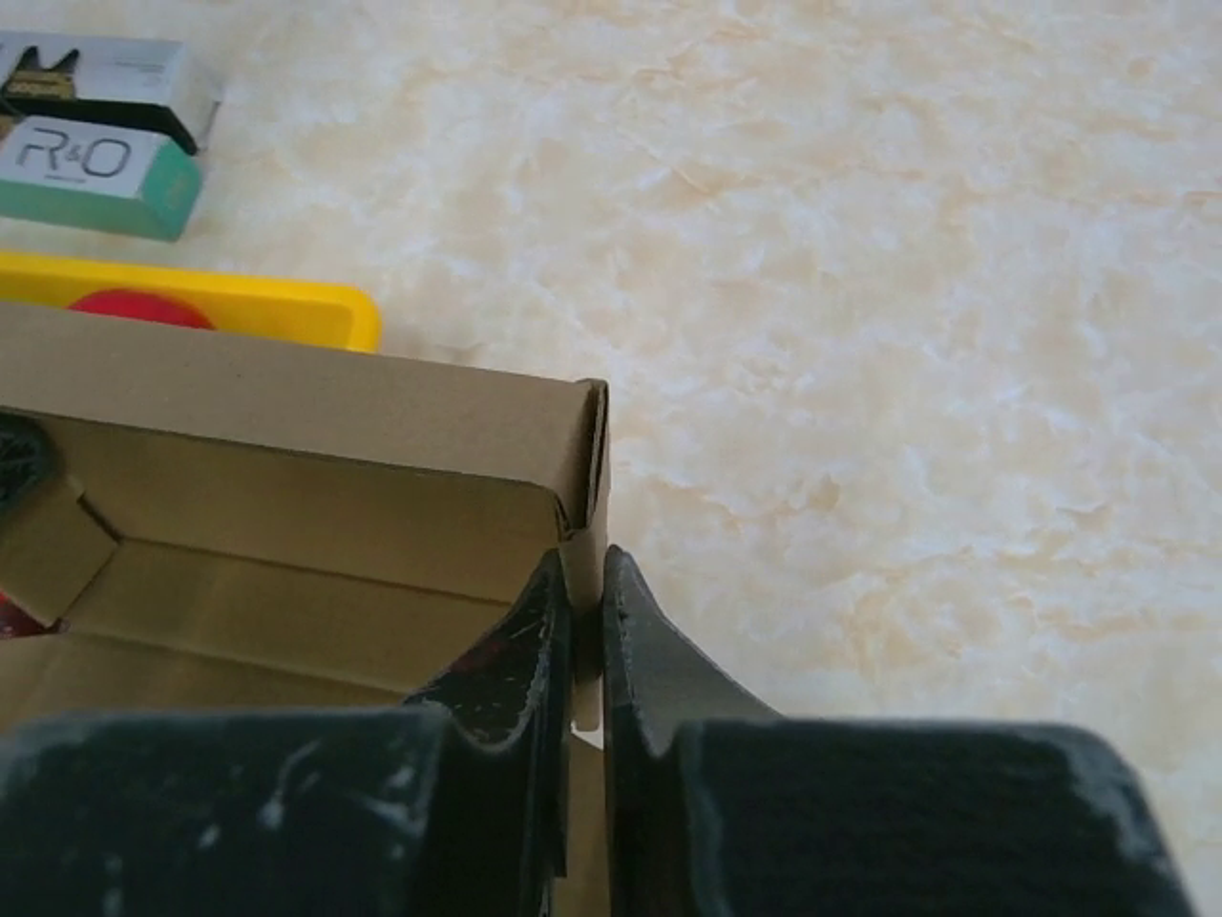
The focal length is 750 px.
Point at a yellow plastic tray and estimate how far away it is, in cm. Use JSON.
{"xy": [291, 310], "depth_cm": 37.5}
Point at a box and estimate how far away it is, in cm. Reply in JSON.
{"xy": [86, 176], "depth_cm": 41.6}
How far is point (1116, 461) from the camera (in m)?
0.403
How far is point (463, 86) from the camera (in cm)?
48.7
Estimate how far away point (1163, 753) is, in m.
0.356
